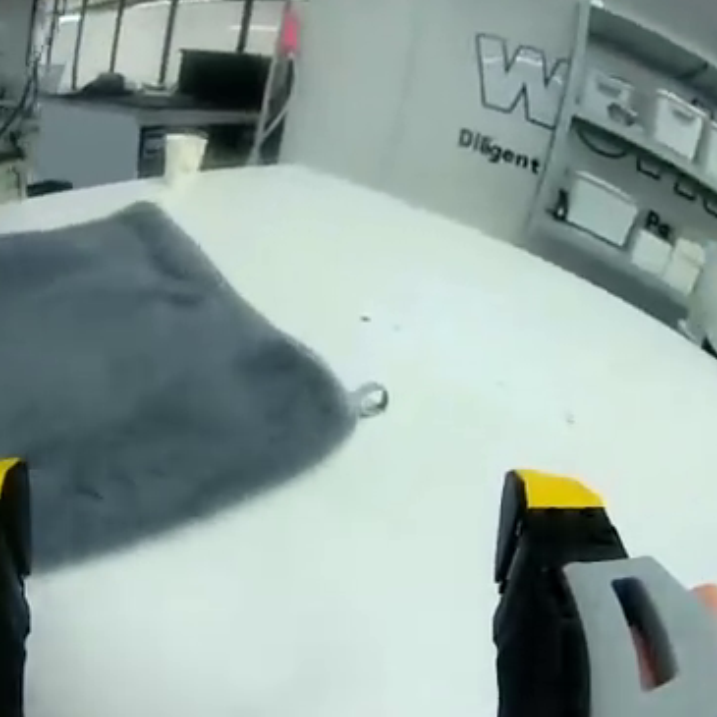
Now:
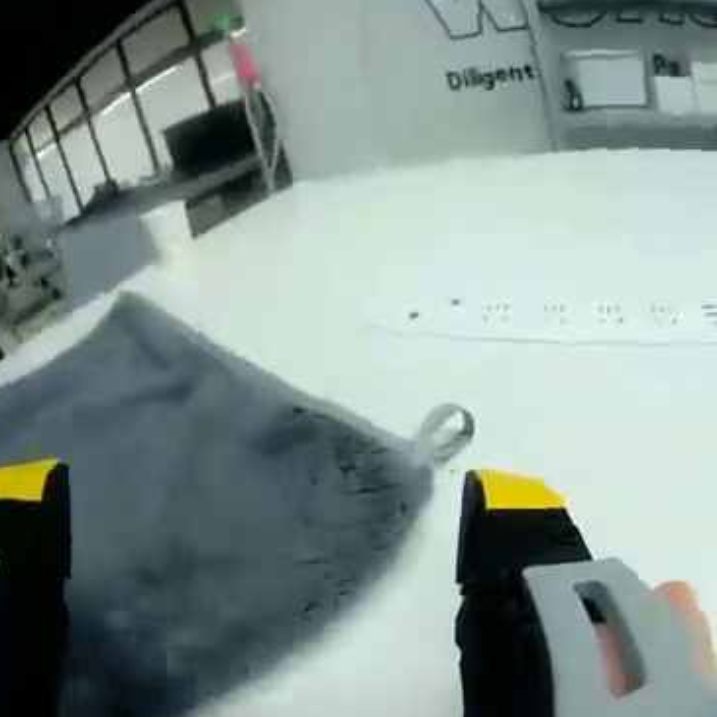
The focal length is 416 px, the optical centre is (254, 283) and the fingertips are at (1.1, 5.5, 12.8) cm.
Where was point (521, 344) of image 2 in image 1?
[436, 373]
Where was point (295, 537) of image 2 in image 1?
[261, 431]
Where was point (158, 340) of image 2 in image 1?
[173, 254]
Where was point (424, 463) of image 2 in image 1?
[353, 413]
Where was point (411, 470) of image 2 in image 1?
[347, 414]
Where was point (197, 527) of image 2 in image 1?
[187, 405]
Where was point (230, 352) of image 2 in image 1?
[231, 286]
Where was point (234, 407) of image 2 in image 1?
[233, 328]
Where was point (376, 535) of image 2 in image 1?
[316, 444]
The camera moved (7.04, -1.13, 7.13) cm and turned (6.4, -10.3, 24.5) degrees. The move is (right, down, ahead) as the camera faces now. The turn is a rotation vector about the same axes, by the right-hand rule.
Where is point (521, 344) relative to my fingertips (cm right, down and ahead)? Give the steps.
Same point in image 1: (436, 373)
Lens distortion: too large to triangulate
Depth by eye ≈ 21.7 cm
Right of the camera ≈ 16.5 cm
Down from the camera ≈ 3.8 cm
Offset = (right, down, depth) - fingertips = (16.5, 3.8, 21.7) - (1.1, 5.5, 12.8) = (15.4, -1.7, 8.9) cm
Between the fingers? no
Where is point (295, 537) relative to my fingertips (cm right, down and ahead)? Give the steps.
Same point in image 1: (261, 431)
Lens distortion: large, but it has little effect on this depth
Without the rotation = (261, 431) rotated by (-6.4, 10.3, -24.5) degrees = (414, 456)
Disparity in x = 414 - 295 = 119 px
Pixels from centre = 414 - 254 = 160 px
Depth = (focal length * move right - pixels from centre * move ahead) / disparity = (416 * 7.04 - 160 * 7.13) / 119 = (2928.64 - 1140.8) / 119 = 1787.84 / 119 = 15.0 cm
Right of the camera ≈ 1.7 cm
Down from the camera ≈ 10.6 cm
Offset = (right, down, depth) - fingertips = (1.7, 10.6, 15.0) - (1.1, 5.5, 12.8) = (0.6, 5.1, 2.2) cm
Between the fingers? no
